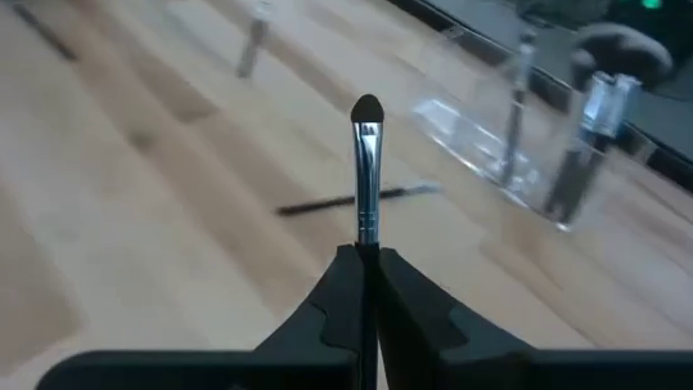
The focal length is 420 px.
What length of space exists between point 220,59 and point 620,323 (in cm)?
40.9

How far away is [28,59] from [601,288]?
51.6 centimetres

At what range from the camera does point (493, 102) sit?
45.8cm

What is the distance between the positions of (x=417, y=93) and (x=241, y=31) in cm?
20.3

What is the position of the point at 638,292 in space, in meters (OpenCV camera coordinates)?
(0.224, 0.075, 0.330)

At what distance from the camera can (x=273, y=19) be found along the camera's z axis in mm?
479

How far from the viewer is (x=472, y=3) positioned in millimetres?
2632

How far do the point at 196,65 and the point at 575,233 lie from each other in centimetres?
37.5

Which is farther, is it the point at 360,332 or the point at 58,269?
the point at 58,269

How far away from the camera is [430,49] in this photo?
0.506 meters

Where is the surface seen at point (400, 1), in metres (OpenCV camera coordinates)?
(0.072, -0.258, 0.559)

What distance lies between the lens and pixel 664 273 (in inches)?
13.76

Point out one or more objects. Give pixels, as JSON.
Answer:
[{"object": "makeup brush", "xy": [364, 169]}, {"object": "clear organizer", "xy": [520, 151]}]

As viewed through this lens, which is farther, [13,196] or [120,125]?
[120,125]

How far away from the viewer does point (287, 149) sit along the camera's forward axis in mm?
350

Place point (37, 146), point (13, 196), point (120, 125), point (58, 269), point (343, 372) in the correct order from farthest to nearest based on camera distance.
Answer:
point (120, 125), point (37, 146), point (13, 196), point (58, 269), point (343, 372)

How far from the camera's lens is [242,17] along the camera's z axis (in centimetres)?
47.0

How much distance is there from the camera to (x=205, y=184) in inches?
12.21
